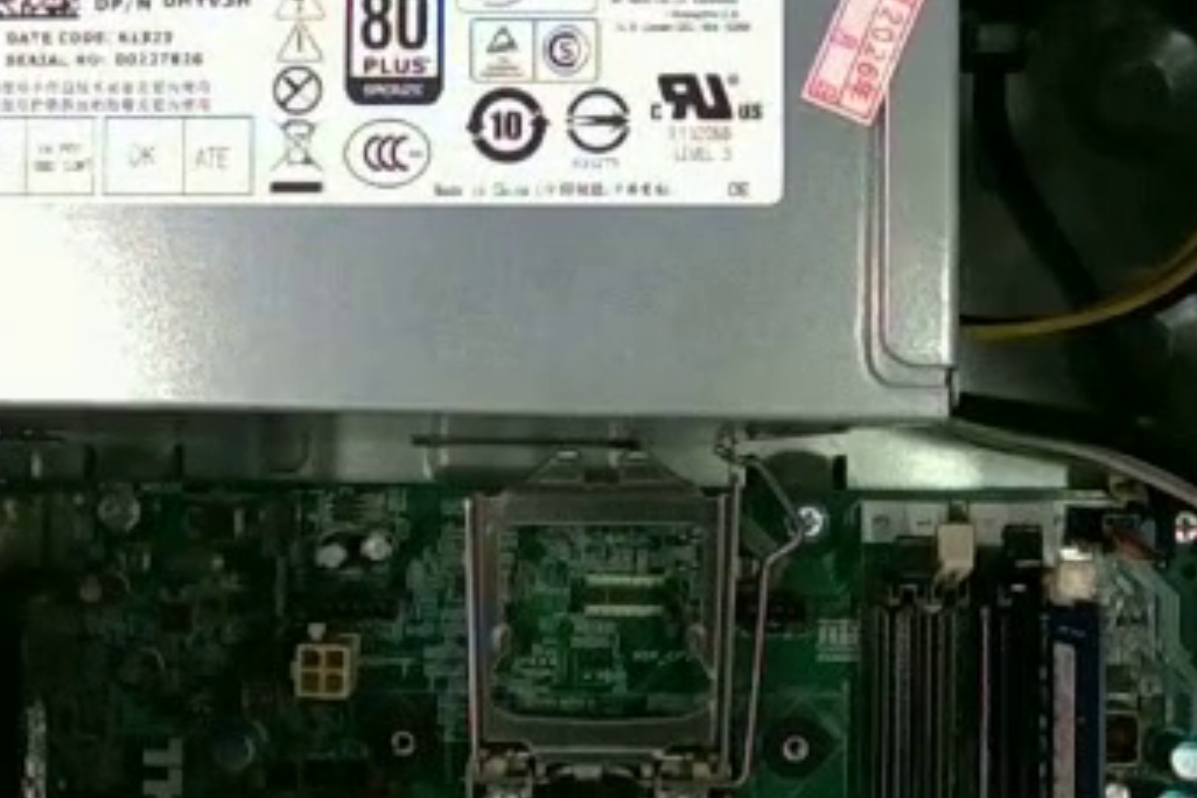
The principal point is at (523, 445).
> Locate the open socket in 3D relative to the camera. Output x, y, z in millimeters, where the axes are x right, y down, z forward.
(14, 36, 265)
